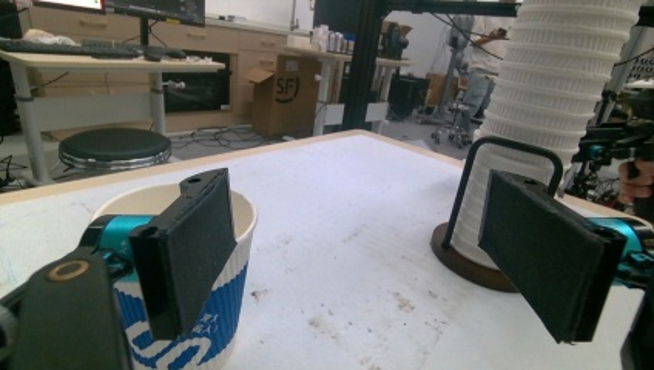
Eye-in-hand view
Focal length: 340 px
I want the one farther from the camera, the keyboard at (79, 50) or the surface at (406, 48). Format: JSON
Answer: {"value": "surface at (406, 48)"}
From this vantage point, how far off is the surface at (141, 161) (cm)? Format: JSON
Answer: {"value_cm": 104.2}
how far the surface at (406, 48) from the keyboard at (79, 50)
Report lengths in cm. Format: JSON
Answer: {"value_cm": 335.4}
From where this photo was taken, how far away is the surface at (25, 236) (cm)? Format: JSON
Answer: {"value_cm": 28.0}
